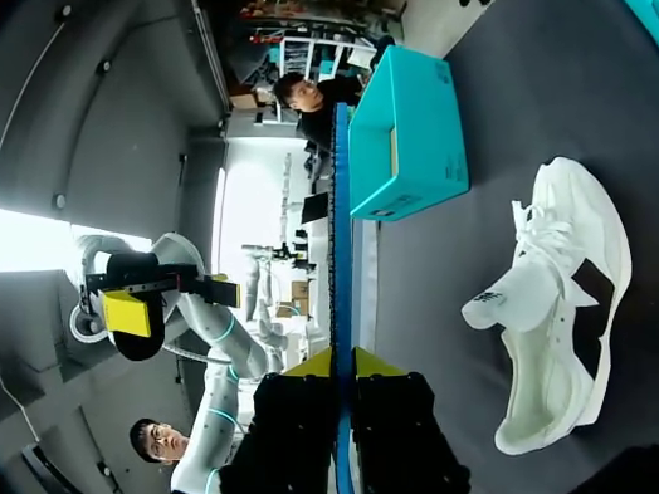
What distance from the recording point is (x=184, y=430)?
3732 mm

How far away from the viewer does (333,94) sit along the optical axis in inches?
55.85

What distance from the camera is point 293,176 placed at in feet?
14.720

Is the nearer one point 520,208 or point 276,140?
point 520,208

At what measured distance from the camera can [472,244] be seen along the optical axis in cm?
39.5

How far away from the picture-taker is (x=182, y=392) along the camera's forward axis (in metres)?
4.126

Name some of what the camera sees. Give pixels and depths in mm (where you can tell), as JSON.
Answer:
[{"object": "insole", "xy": [341, 245]}, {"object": "shoe", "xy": [559, 307], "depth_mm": 139}]

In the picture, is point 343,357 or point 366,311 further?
point 366,311

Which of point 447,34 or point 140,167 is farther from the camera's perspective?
point 140,167

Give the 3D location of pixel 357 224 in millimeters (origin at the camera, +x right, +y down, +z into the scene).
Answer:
(132, -106, 1227)

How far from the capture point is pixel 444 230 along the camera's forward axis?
0.485 m

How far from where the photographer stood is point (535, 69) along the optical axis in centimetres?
21.2

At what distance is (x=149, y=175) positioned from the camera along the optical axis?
10.701 feet

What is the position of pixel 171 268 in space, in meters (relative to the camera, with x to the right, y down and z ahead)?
(-0.167, 0.022, 0.243)

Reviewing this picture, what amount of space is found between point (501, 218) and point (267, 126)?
5.056 m

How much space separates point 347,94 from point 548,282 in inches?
63.35

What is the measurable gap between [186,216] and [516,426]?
5198 mm

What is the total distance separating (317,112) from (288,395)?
5.274 ft
